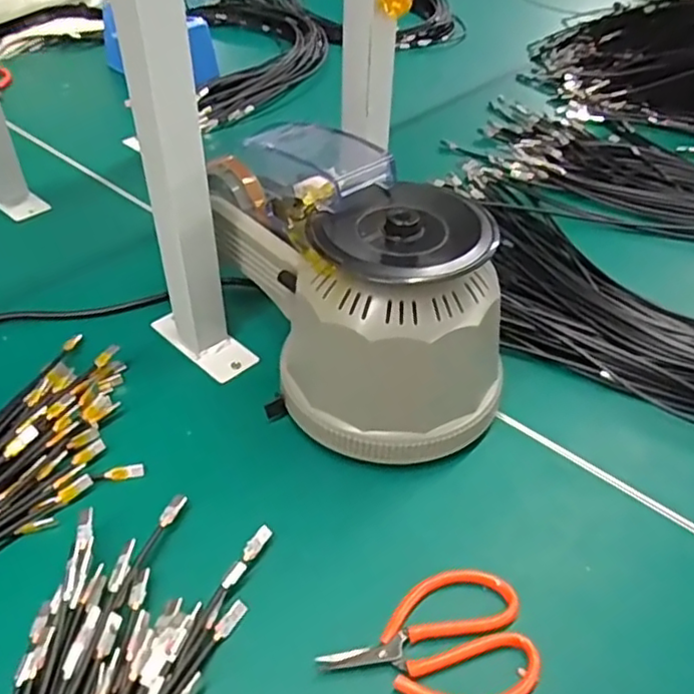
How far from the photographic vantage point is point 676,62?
863 millimetres

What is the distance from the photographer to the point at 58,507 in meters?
0.418

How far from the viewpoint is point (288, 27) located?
113.8cm

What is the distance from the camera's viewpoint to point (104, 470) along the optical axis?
17.28 inches

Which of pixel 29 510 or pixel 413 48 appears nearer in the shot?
pixel 29 510

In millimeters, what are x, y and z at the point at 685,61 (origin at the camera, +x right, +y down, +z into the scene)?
(445, -375, 859)

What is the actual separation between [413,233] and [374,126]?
0.576 ft

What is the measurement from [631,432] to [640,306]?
0.132 meters

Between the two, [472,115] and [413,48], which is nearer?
[472,115]

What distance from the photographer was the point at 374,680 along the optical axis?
1.119 ft

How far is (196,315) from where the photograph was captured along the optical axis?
19.69 inches

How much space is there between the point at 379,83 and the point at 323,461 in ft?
0.990

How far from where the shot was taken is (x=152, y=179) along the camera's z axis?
434mm

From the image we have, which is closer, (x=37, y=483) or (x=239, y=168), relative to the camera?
(x=37, y=483)

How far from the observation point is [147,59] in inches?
14.59

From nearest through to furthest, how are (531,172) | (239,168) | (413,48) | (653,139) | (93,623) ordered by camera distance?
(93,623)
(239,168)
(531,172)
(653,139)
(413,48)

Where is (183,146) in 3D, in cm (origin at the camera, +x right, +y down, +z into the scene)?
(-10.4, -12.7, 41.4)

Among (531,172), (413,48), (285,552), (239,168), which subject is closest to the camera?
(285,552)

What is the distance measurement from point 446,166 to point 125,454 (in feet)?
1.735

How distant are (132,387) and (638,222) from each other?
0.547 metres

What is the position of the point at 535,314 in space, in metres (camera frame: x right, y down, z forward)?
(0.157, -0.027, 0.547)

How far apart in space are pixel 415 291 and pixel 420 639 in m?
0.195

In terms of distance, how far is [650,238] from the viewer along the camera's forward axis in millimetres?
690
